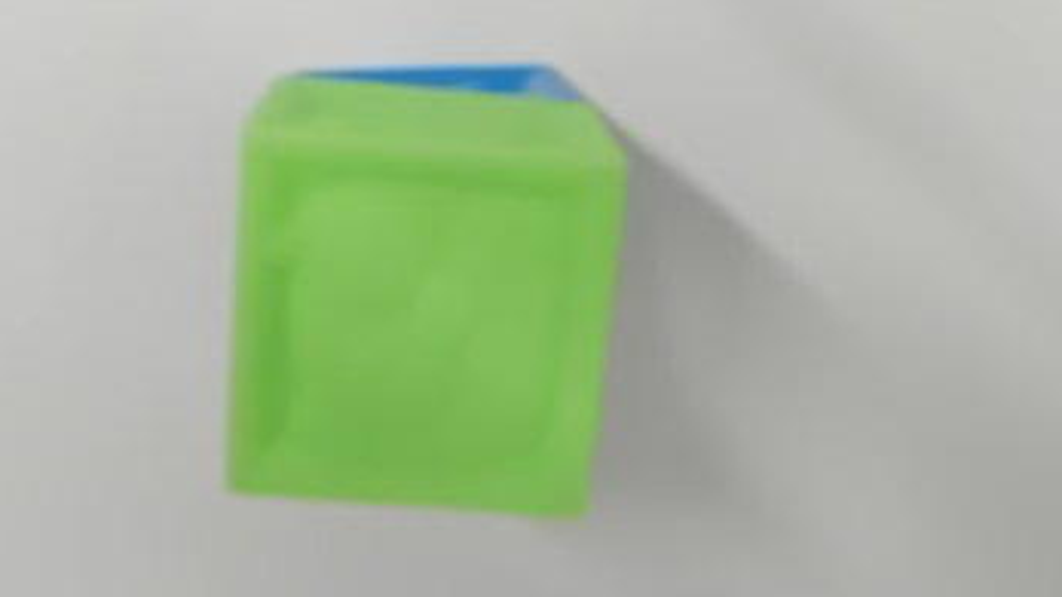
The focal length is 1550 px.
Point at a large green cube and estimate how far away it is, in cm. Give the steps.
Location: (426, 209)
Edge pixels: (241, 269), (610, 296)
Apparent span = √((610 − 241)² + (296 − 269)²) = 370 px
Physical span ≈ 5.1 cm
Depth = focal length × physical span / apparent span = 1550 × 5.1 / 370 = 21.4 cm
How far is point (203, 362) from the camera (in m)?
0.327
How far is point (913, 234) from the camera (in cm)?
32.2
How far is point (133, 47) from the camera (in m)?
0.309
